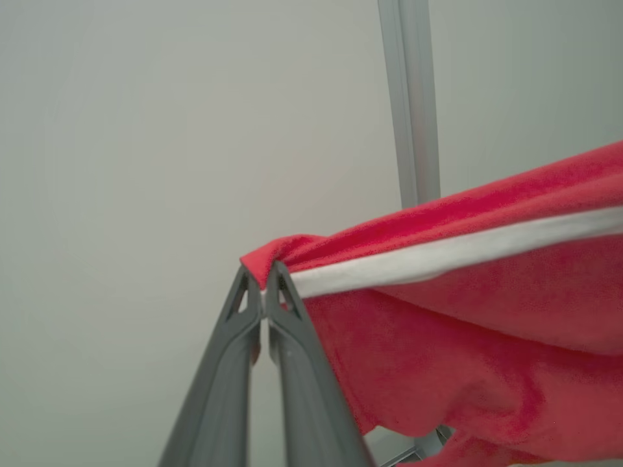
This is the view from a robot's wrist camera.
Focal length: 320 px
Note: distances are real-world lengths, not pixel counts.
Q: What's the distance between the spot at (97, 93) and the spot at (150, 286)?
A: 19 centimeters.
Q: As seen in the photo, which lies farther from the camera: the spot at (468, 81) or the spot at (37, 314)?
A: The spot at (468, 81).
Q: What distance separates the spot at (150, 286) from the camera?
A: 31 centimeters.
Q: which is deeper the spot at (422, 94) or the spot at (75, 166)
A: The spot at (422, 94).
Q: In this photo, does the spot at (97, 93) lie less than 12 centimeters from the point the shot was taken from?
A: No.
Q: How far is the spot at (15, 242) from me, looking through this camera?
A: 25 centimeters.
